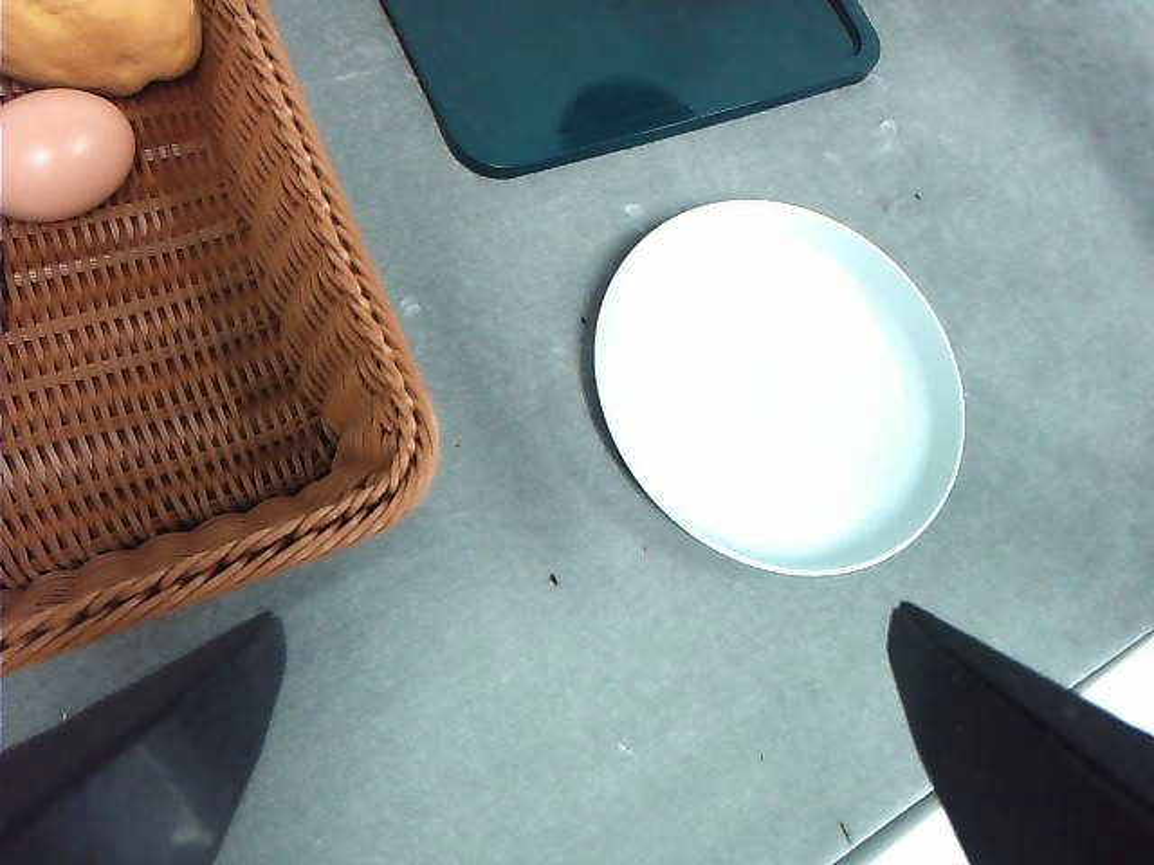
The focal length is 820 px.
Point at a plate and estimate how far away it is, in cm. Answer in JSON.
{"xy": [779, 382], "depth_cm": 39.6}
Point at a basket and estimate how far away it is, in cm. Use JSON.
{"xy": [201, 361], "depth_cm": 33.0}
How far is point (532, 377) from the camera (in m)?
0.37
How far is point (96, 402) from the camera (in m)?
0.31
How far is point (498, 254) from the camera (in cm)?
38.6
